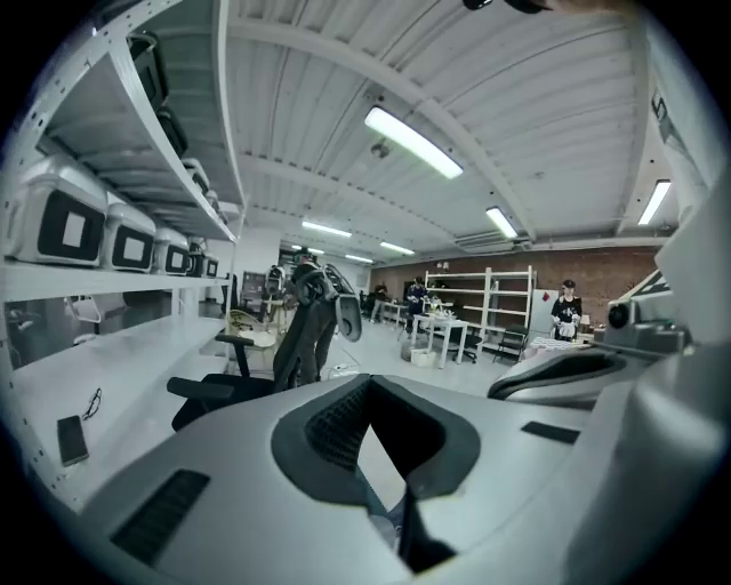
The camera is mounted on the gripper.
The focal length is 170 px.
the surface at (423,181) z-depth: 2.38 metres.
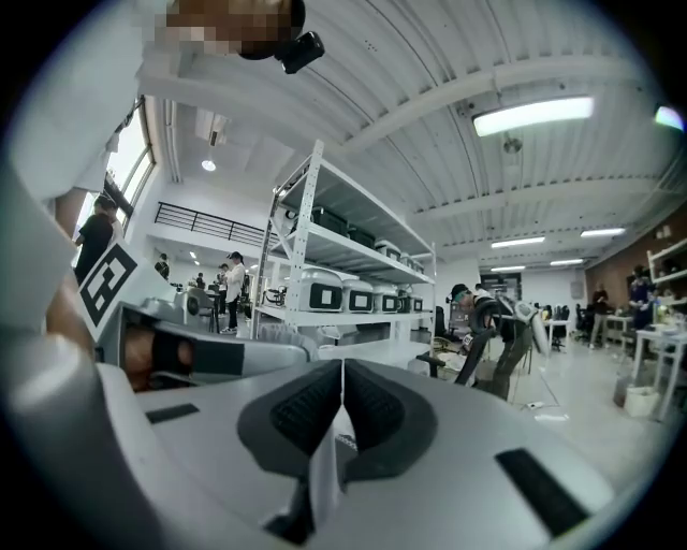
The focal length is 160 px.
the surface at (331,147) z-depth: 1.54 metres.
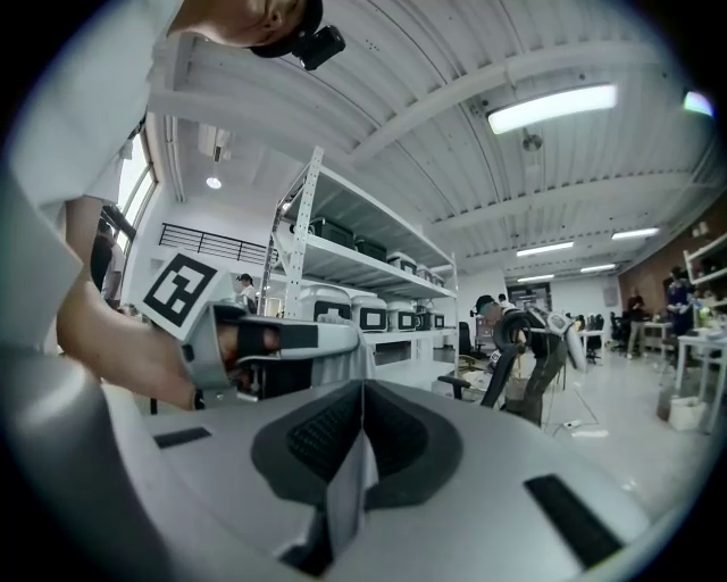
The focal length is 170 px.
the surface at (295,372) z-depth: 0.14 metres.
